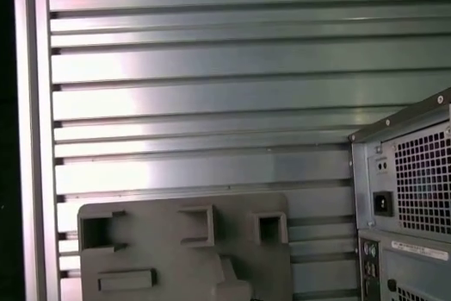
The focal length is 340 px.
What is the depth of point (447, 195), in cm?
24.2
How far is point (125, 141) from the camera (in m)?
0.364
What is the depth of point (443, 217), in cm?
24.3
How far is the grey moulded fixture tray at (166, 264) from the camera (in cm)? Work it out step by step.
True size ≈ 21.9 cm
Edge pixels: (81, 289), (291, 276)
Apparent size = √((291 − 81)² + (289 − 276)²) = 210 px
Depth = focal length × true size / apparent size = 340 × 21.9 / 210 = 35.5 cm
